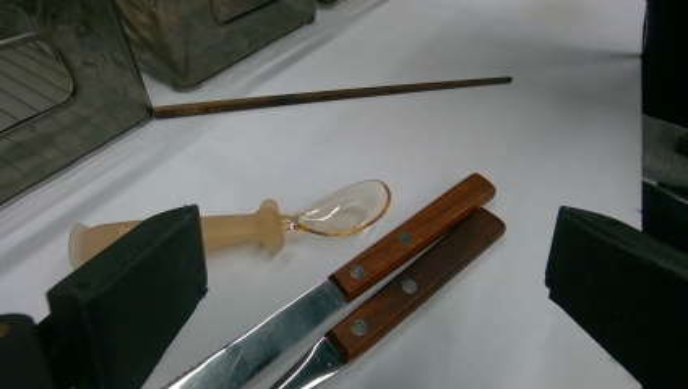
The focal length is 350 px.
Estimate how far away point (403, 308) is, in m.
0.135
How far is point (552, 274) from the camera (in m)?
0.083
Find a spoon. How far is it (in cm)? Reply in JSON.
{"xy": [343, 214], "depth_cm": 17.3}
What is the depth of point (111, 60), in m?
0.168
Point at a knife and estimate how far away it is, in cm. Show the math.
Pixel: (374, 320)
Opposite edges: (378, 294), (401, 322)
Size in pixels = sqrt((401 - 378)**2 + (322 - 294)**2) = 36 px
True size ~ 1.3 cm
Distance from the camera = focal length * true size / size in pixels = 350 * 1.3 / 36 = 12.6 cm
